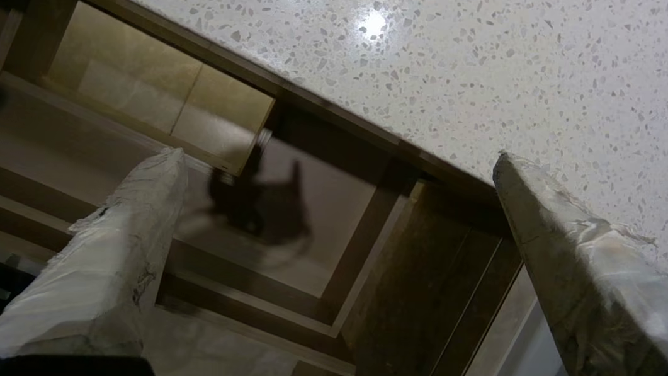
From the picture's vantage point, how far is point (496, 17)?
22.3cm

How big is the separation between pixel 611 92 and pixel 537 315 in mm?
386

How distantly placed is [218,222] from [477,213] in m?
0.443

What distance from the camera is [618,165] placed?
9.98 inches

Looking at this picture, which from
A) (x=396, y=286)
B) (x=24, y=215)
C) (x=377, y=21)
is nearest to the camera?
(x=377, y=21)

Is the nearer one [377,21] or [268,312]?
[377,21]

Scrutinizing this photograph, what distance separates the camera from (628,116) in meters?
0.250

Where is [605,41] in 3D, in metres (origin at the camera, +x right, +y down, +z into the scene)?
(0.156, -0.084, 0.239)

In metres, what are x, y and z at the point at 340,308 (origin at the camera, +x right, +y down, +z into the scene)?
(0.011, 0.210, 0.711)

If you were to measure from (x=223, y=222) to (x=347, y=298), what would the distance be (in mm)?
263

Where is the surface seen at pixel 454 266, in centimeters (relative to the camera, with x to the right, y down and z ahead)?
(18.9, 12.3, 64.8)

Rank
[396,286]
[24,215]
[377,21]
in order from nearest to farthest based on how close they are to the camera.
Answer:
[377,21], [24,215], [396,286]

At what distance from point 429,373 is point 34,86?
71.3cm

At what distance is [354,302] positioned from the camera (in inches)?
28.87

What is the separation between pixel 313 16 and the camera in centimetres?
20.2

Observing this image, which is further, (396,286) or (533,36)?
(396,286)

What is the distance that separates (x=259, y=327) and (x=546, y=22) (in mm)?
545

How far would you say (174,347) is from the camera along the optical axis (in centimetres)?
97.1

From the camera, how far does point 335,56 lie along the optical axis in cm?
20.8

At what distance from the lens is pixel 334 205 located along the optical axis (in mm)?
763

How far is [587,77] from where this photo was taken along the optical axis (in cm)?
24.0

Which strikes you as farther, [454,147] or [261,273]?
[261,273]

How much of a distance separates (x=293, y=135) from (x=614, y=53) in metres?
0.535
